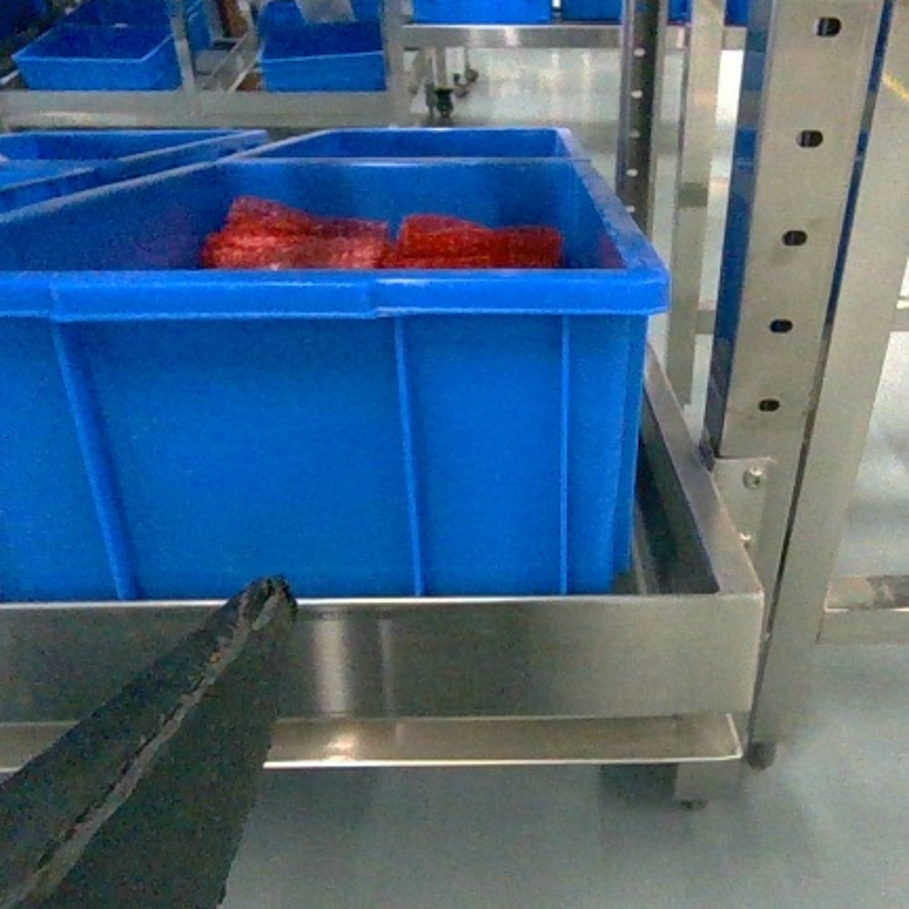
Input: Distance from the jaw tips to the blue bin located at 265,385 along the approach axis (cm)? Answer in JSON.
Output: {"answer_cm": 22.6}
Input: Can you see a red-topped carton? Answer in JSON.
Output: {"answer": false}
